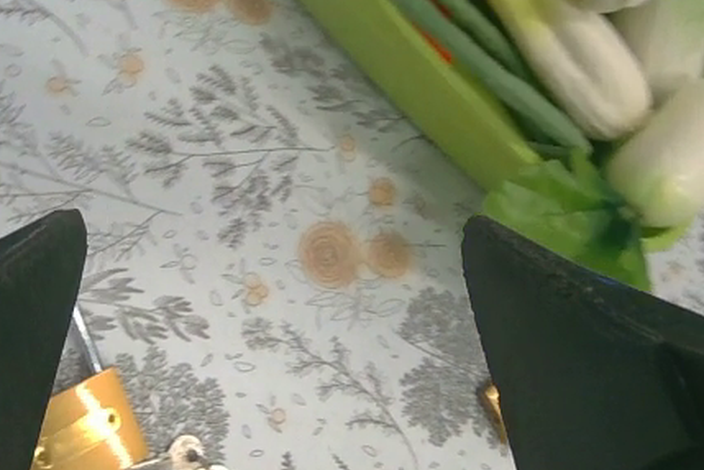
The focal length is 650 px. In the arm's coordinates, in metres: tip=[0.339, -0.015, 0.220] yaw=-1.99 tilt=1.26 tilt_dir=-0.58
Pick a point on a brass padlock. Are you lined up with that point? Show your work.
Brass padlock: at (91, 441)
Spot straight below the gripper: (102, 311)
Error right in the picture ≈ -0.003 m
Error up in the picture ≈ -0.058 m
Picture right, in the arm's axes = (cos(yaw), sin(yaw)) = (cos(-1.99), sin(-1.99)) = (-0.407, -0.913)
Picture up, in the arm's axes = (-sin(yaw), cos(yaw)) = (0.913, -0.407)
Move = error right * picture right + error up * picture up = -0.003 * (-0.407, -0.913) + (-0.058) * (0.913, -0.407) = (-0.052, 0.026) m
Target = tip + move = (0.339, -0.015) + (-0.052, 0.026) = (0.287, 0.011) m
Length of the move = sqrt((-0.052)^2 + 0.026^2) = 0.058 m
Lined up (within 0.02 m)? 0.058 >= 0.02, so no
